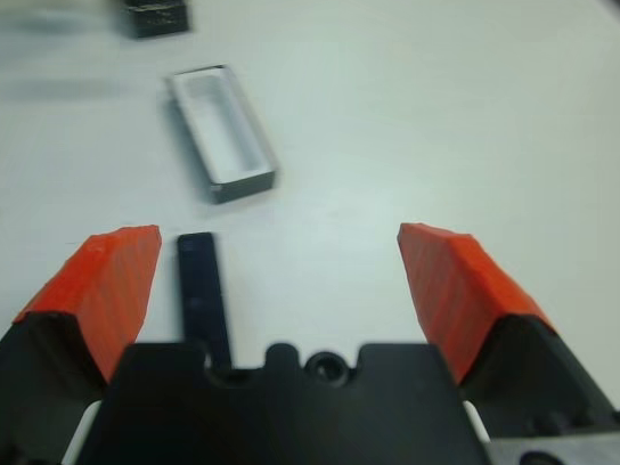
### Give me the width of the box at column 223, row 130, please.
5.1cm

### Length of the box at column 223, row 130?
10.7cm

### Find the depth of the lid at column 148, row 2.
26.8cm

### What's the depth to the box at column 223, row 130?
26.0cm

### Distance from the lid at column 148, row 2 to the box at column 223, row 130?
12.2cm

